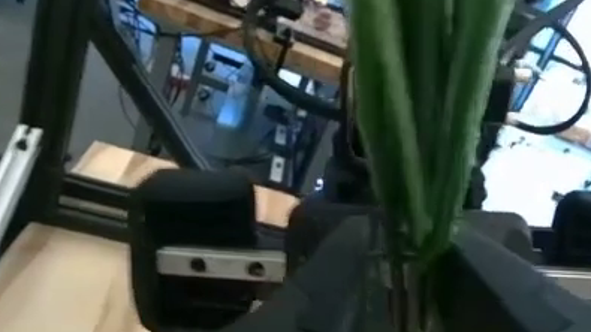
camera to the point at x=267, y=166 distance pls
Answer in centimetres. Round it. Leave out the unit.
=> 224
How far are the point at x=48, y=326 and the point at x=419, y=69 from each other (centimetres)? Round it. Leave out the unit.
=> 45
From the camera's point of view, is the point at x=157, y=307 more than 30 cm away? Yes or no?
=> No
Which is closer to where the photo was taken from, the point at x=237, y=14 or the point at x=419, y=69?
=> point at x=419, y=69
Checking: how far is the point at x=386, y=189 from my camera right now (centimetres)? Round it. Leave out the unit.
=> 9
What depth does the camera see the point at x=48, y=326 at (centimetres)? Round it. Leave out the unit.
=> 44
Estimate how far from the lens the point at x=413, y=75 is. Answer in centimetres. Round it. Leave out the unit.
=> 8
